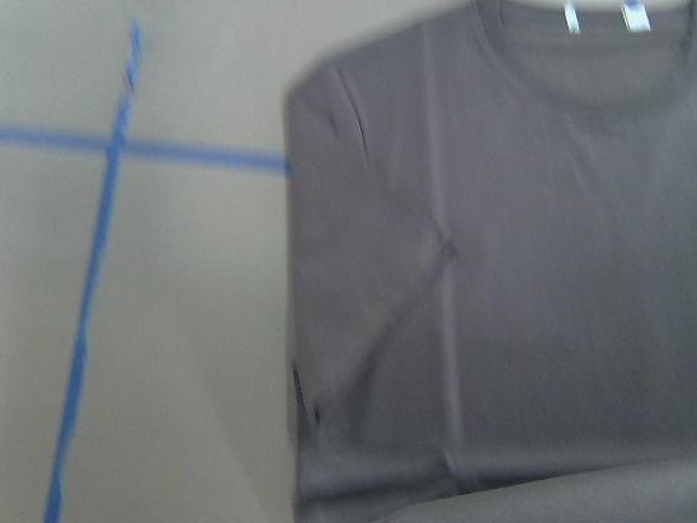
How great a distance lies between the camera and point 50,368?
1.253 feet

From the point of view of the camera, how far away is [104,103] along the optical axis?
42.5 cm

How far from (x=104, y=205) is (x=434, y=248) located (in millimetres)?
230

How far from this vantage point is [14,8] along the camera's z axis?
432mm

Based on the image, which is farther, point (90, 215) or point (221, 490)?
point (90, 215)

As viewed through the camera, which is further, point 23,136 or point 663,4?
point 663,4

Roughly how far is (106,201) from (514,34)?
0.324 metres

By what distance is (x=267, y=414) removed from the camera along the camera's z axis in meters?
0.385

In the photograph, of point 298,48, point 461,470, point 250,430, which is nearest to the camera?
point 461,470

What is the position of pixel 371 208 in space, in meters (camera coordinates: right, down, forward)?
(0.016, -0.036, 0.404)

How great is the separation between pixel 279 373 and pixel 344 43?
0.249 meters

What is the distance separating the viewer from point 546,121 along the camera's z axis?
16.90 inches

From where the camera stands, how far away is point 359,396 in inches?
14.68

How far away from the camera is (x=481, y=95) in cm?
43.1

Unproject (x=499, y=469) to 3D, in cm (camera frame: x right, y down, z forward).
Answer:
(9.2, 12.6, 36.0)

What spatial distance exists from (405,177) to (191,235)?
155mm

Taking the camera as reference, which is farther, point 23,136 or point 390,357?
point 23,136

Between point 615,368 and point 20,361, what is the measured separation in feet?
1.267

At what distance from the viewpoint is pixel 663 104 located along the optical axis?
1.445 ft

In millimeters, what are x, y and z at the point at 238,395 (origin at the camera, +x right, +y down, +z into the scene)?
(-73, 88, 389)

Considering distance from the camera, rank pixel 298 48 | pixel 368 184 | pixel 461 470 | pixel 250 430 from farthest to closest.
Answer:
1. pixel 298 48
2. pixel 368 184
3. pixel 250 430
4. pixel 461 470

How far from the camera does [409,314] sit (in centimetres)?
38.3

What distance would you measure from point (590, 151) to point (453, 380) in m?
0.195
